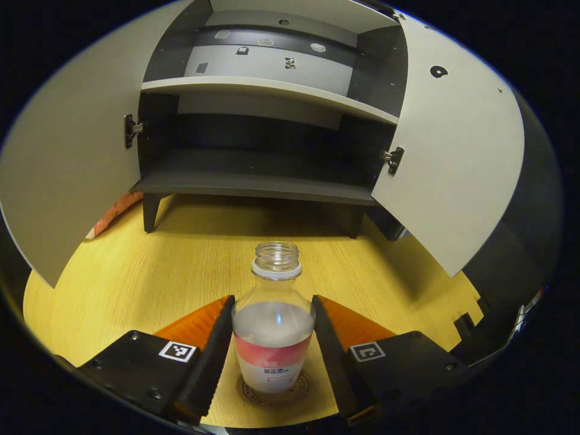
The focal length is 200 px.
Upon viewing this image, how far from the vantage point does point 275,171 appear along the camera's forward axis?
343mm

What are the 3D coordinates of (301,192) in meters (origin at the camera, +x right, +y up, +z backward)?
(0.018, 0.043, -0.288)

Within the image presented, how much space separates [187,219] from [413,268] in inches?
19.73

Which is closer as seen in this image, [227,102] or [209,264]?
[209,264]

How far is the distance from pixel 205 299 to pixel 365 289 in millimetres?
253

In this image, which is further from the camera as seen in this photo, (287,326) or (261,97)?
(261,97)

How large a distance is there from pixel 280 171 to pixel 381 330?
12.66 inches

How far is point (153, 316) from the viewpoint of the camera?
6.77 inches

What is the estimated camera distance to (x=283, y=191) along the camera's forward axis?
28.0 cm

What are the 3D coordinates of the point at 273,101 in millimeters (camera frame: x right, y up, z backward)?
(-34, 336, -410)

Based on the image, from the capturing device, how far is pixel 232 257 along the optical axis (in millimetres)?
296

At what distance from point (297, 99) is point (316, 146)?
0.182 m

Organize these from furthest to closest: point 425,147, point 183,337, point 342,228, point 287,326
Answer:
point 342,228
point 425,147
point 287,326
point 183,337

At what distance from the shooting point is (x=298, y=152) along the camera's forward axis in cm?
49.7

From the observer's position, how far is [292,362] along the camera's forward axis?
0.340 feet

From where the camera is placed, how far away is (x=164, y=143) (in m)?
0.327

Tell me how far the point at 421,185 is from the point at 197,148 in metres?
0.471

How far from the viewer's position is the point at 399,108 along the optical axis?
287 mm

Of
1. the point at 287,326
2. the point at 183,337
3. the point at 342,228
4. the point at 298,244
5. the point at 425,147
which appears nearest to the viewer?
the point at 183,337

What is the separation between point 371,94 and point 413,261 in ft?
1.558

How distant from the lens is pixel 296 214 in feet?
1.419

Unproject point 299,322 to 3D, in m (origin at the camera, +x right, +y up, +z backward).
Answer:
(0.008, -0.075, -0.105)
